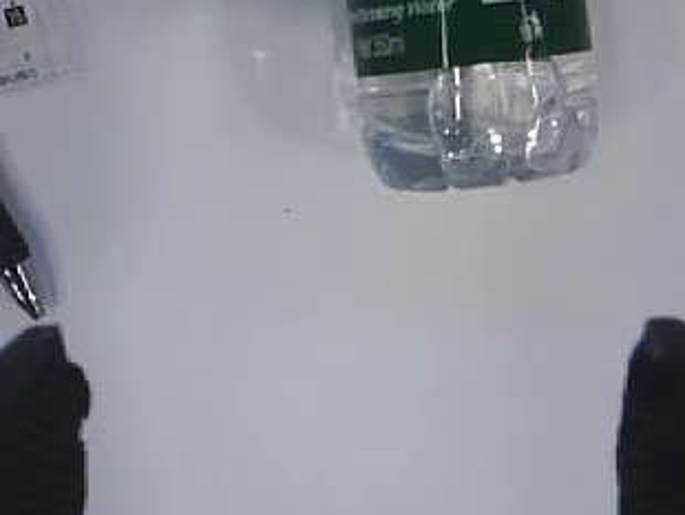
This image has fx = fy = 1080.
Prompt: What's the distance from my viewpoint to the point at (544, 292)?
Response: 31.6 centimetres.

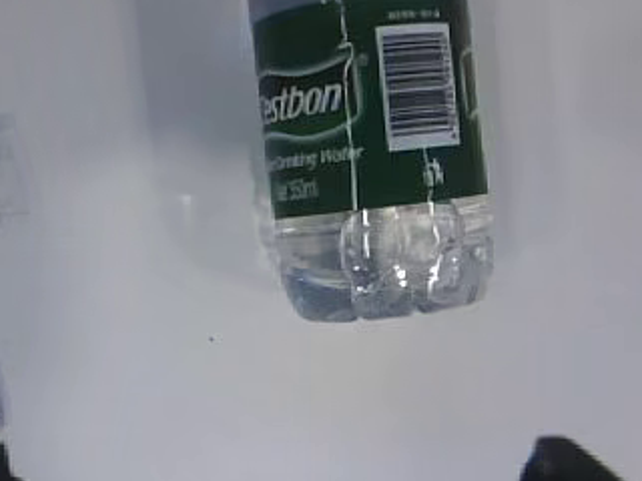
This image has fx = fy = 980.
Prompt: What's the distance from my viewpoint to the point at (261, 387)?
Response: 30.5 centimetres.

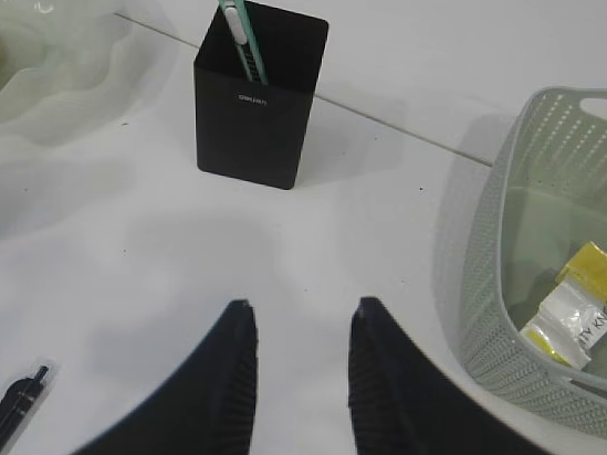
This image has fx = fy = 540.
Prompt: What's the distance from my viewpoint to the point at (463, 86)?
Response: 49.3 centimetres.

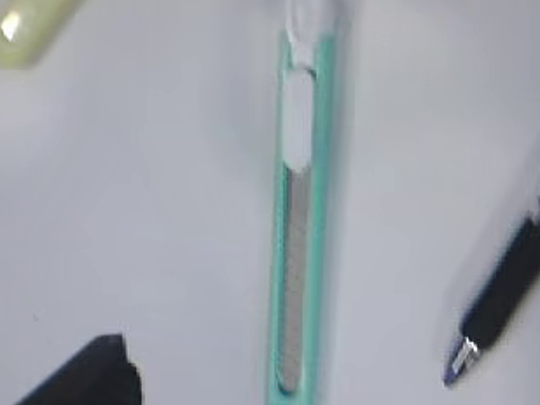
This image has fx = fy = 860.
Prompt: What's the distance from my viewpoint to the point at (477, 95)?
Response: 24.2 centimetres.

